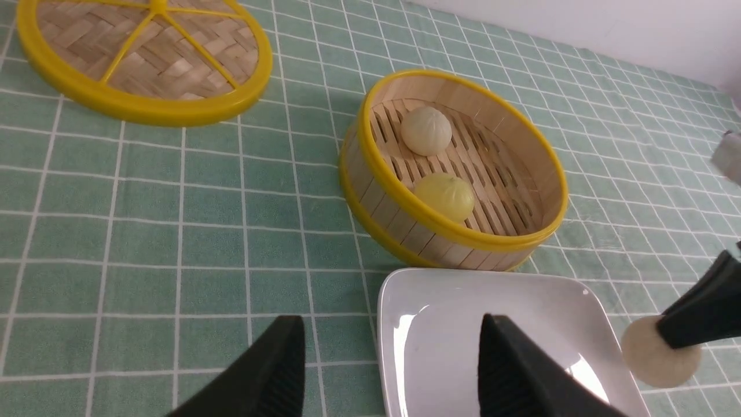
Estimate the basket at (500, 155)'s real width, not how big it looks in the image. (in centimeters) 20.0
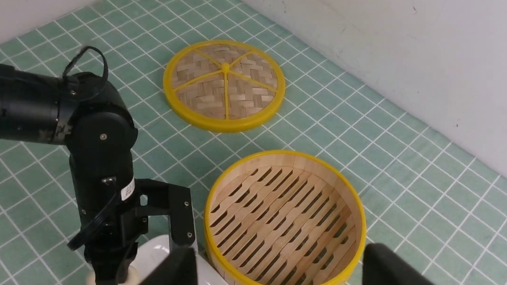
Estimate the woven lid at (222, 77)'s real width, not how big it looks in the image. (in centimeters) 22.0
